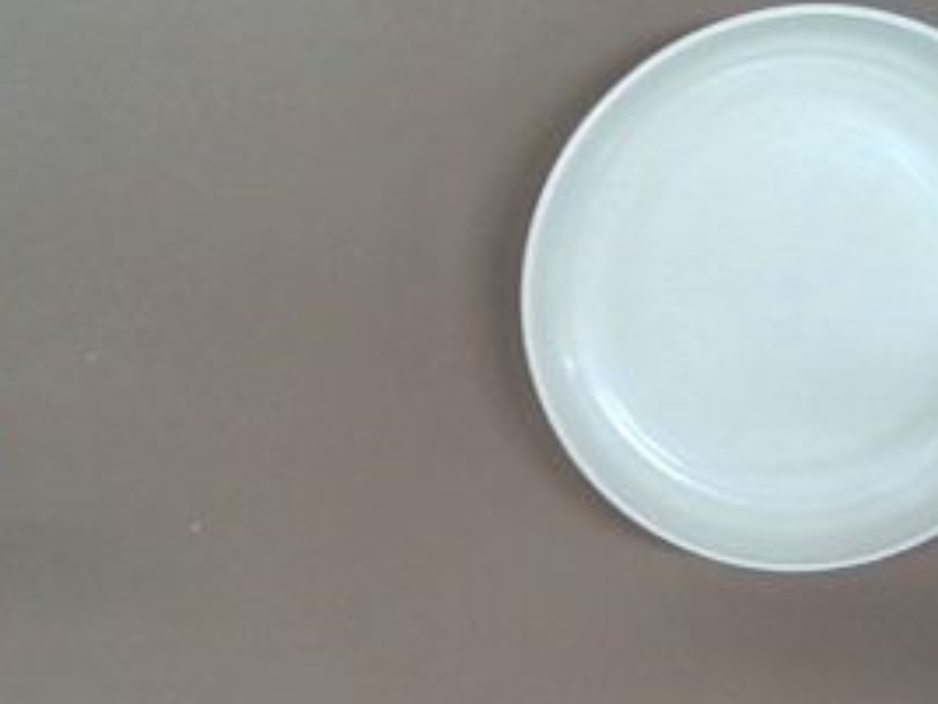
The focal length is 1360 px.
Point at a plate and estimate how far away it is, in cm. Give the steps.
Pixel: (806, 260)
Endpoints: (806, 8), (806, 569)
Size in pixels = 569 − 8 = 561 px
Actual size ≈ 19.7 cm
Depth = focal length × actual size / size in pixels = 1360 × 19.7 / 561 = 47.8 cm
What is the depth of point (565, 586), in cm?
52.7
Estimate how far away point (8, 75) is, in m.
0.47
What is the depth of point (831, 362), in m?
0.49
